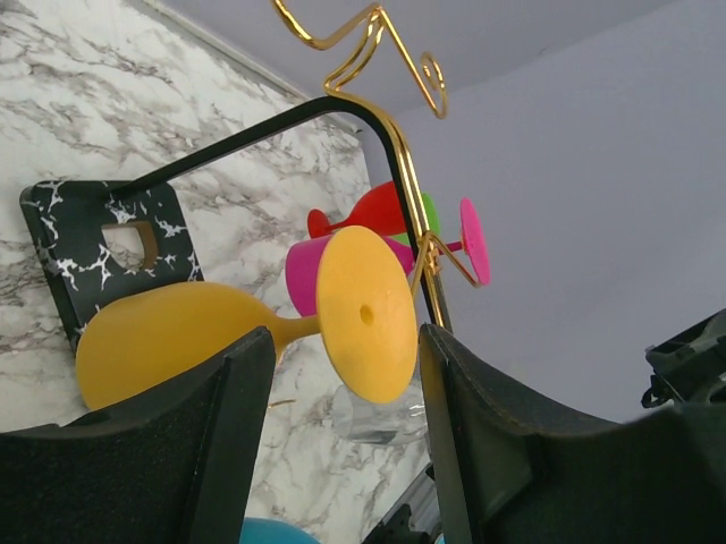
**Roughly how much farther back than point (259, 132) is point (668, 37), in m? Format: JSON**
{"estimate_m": 0.444}

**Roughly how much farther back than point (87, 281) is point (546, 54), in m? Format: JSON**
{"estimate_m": 0.500}

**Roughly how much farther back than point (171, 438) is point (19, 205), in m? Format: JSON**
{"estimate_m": 0.266}

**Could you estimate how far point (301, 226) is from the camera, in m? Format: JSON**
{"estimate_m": 0.690}

